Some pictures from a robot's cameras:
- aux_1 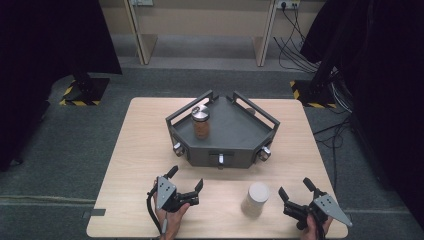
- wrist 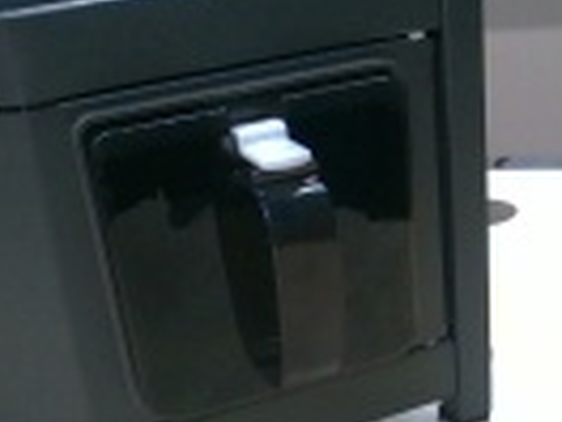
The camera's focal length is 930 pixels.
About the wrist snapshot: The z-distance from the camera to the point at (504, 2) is 1.8 meters.
